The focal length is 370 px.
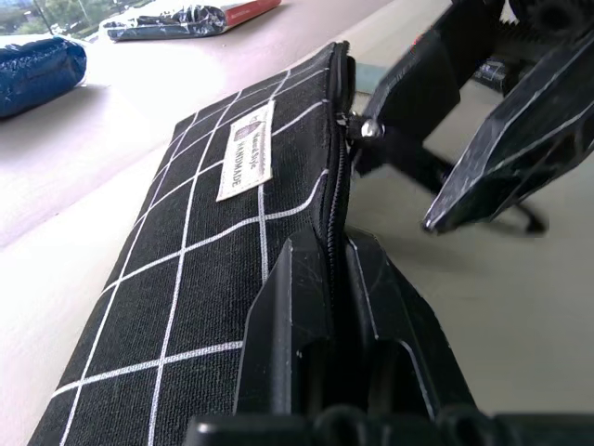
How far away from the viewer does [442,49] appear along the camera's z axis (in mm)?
124

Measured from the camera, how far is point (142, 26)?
1.660 feet

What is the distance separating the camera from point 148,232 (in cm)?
15.6

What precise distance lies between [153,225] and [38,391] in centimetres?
7.7

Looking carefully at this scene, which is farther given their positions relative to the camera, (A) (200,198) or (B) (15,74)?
(B) (15,74)

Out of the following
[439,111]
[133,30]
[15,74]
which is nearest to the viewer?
[439,111]

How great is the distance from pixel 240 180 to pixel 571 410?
0.129m

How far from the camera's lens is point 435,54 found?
0.124 metres

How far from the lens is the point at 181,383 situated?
0.314 feet

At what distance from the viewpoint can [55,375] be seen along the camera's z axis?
14.3cm

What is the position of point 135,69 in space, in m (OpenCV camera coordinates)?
(-0.189, -0.183, 0.430)

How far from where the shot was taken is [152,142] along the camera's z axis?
284 mm

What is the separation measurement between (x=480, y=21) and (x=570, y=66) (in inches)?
2.19

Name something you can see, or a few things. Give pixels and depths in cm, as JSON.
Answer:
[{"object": "white label", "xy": [245, 164], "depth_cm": 14.4}]

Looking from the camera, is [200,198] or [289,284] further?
[200,198]

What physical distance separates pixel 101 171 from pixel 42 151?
83 mm

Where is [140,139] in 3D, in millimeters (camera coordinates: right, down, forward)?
(-123, -67, 291)

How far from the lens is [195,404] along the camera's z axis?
9.1 centimetres
